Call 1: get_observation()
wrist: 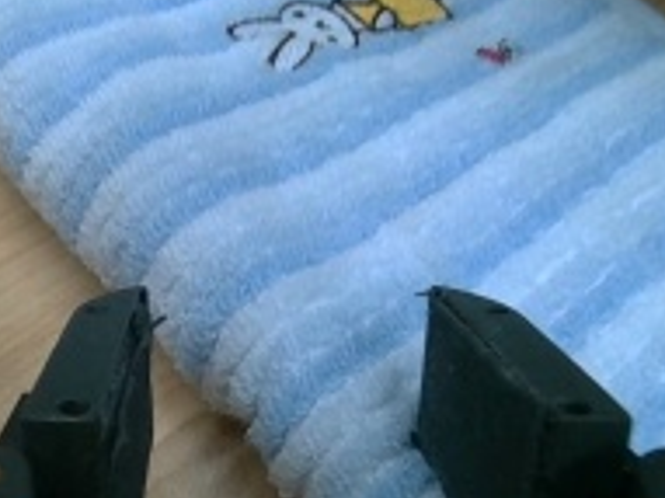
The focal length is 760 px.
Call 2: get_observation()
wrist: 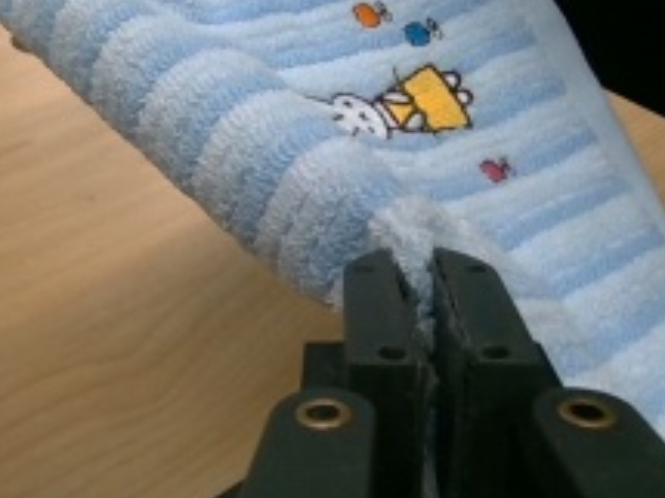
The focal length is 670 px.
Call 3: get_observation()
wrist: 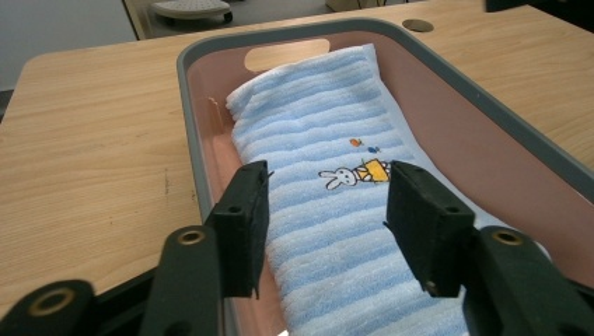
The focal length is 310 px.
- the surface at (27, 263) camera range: 21.1 cm.
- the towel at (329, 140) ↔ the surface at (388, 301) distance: 13.5 cm.
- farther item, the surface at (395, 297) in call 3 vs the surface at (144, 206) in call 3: The surface at (144, 206) in call 3.
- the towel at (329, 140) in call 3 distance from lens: 26.2 cm.
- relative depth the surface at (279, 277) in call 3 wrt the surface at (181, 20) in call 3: -156.6 cm.
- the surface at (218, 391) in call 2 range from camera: 25.7 cm.
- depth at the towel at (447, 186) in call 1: 15.3 cm.
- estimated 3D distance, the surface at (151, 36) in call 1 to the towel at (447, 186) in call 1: 6.8 cm.
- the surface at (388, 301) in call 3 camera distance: 17.6 cm.
